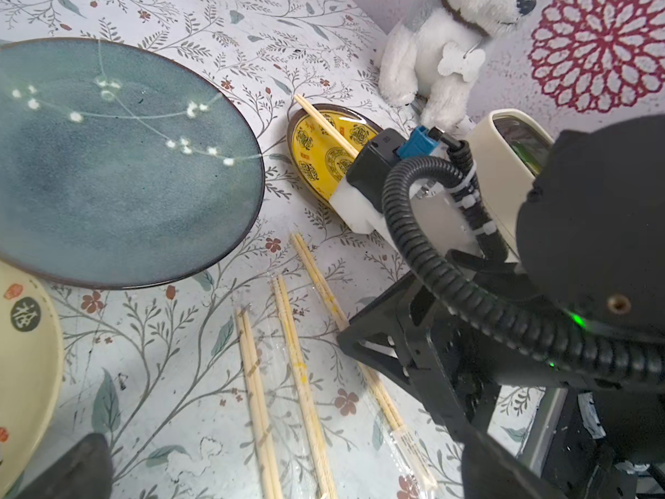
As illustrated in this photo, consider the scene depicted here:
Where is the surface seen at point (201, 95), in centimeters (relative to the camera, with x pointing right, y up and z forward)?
(-11.7, 12.9, 31.5)

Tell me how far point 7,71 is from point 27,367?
0.616 feet

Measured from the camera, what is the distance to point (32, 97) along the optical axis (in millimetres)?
231

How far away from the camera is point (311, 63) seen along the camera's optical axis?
0.475m

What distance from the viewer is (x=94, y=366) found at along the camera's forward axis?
7.53 inches

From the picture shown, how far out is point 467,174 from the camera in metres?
0.205

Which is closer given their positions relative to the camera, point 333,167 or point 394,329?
point 394,329

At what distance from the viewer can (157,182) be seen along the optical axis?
10.09 inches

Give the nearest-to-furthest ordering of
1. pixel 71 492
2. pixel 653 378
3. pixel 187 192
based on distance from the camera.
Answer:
pixel 71 492 < pixel 653 378 < pixel 187 192

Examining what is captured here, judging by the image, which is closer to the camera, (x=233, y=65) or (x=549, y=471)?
(x=549, y=471)

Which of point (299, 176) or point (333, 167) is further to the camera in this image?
point (333, 167)

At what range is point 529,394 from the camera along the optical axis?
13.93 inches

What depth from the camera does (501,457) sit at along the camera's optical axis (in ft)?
0.274

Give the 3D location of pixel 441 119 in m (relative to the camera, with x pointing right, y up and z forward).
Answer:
(0.142, 0.165, 0.508)

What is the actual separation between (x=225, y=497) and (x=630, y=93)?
0.631 m

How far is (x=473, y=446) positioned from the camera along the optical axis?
9.0cm

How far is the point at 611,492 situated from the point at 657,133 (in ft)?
1.044

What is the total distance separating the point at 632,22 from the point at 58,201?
0.648m

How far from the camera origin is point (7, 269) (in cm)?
18.1

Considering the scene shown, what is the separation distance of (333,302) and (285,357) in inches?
2.31

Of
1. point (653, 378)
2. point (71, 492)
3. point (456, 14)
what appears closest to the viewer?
point (71, 492)

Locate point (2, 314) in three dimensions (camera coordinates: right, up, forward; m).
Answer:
(-0.170, -0.031, 0.174)

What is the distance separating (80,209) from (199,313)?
0.096m
